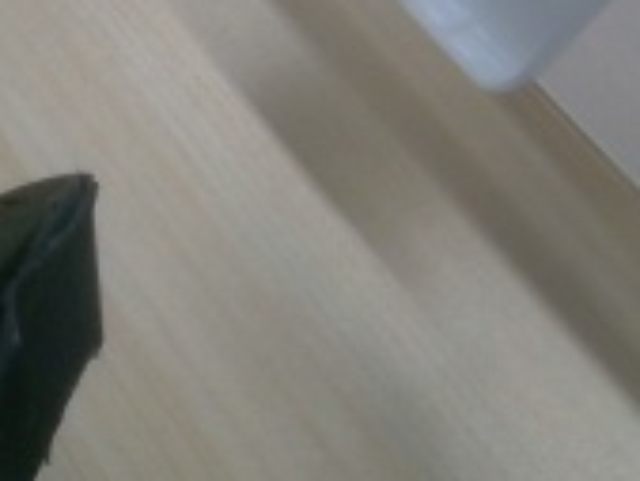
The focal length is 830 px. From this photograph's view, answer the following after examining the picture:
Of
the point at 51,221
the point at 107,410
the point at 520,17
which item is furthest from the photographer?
the point at 107,410

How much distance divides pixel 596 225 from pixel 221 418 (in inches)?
3.57

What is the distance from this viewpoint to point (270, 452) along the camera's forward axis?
16.4cm

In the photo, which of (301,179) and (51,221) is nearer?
(51,221)

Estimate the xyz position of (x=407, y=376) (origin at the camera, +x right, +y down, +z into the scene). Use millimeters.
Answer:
(18, 27, 170)

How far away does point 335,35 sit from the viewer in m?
0.190

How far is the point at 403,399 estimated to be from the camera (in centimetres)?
16.9

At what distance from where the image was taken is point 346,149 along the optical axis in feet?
0.599

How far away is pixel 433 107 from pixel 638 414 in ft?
0.255

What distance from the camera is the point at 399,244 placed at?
17.8cm

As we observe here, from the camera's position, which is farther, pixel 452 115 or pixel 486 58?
pixel 452 115

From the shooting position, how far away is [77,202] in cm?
9.0

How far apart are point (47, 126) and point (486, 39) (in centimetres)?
10.0

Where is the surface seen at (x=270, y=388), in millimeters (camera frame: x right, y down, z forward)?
(-10, 29, 167)

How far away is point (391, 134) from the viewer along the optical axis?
0.184 metres

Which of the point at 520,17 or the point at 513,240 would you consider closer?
the point at 520,17

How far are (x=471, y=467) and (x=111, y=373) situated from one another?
73 mm

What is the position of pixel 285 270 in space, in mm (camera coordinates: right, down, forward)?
(-7, 6, 174)

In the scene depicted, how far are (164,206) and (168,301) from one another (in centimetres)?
2.0

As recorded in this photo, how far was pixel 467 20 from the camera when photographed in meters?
0.131

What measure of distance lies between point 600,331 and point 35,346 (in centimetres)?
13.0

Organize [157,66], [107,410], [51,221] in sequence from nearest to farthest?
[51,221], [107,410], [157,66]

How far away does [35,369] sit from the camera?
0.080m
